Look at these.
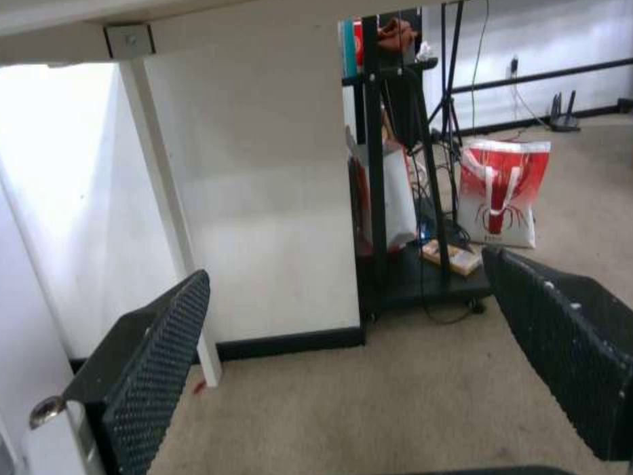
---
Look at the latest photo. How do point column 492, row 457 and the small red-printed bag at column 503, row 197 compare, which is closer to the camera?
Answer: point column 492, row 457
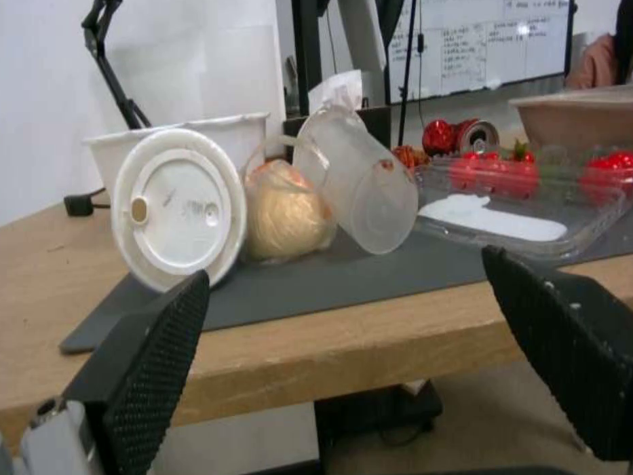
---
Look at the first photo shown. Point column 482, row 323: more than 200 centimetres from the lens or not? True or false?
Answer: false
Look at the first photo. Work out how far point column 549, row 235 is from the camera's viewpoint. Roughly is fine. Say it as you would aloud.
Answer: one hundred thirty-seven centimetres
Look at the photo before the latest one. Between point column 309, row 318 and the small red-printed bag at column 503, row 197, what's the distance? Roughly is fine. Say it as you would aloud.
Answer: eighty-four centimetres
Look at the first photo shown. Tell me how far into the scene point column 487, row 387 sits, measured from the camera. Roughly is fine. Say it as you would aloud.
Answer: eighty-one centimetres
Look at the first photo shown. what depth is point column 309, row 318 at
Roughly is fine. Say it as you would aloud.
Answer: ninety-eight centimetres
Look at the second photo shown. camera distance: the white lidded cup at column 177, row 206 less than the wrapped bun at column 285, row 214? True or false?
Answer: true
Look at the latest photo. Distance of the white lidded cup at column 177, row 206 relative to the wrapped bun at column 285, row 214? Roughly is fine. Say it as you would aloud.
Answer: eight centimetres
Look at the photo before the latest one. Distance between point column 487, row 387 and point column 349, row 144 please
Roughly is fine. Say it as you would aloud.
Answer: sixty-nine centimetres
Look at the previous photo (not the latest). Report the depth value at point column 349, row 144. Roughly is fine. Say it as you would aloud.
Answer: one hundred fifteen centimetres
